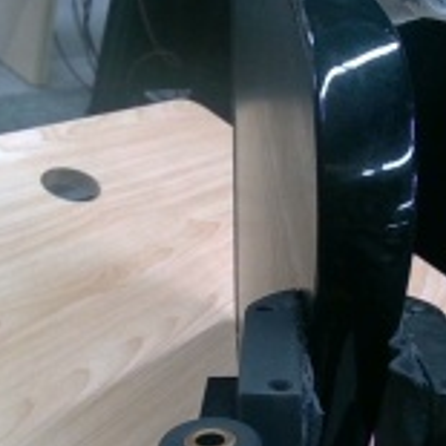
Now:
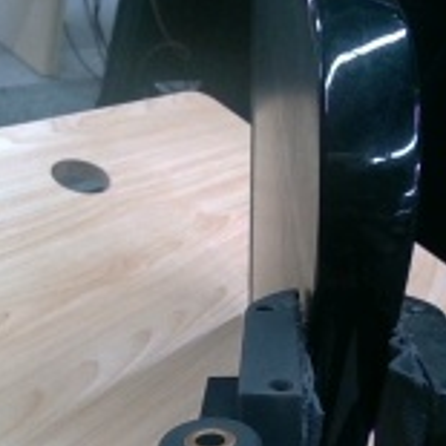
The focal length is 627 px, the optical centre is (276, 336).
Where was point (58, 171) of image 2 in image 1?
[48, 179]
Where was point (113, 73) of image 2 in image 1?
[103, 82]
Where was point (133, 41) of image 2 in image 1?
[122, 50]
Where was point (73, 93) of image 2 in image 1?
[63, 102]
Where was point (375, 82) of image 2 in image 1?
moved
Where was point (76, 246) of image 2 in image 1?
[66, 253]
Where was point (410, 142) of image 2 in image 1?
moved
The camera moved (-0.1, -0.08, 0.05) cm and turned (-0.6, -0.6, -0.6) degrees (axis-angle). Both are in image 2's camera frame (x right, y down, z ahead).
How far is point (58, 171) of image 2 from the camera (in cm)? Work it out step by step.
Same point in image 1: (48, 179)
Lens distortion: small
Without the rotation = (48, 179) rotated by (0.6, 0.6, 0.6) degrees = (56, 170)
Shift in x = 56 - 58 = -2 px, too small to triangulate
Depth ≈ 52.4 cm
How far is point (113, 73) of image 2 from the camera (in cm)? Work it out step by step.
Same point in image 1: (103, 82)
Lens distortion: small
Without the rotation = (103, 82) rotated by (0.6, 0.6, 0.6) degrees = (112, 73)
Shift in x = 112 - 113 = -1 px, too small to triangulate
Depth ≈ 162.7 cm
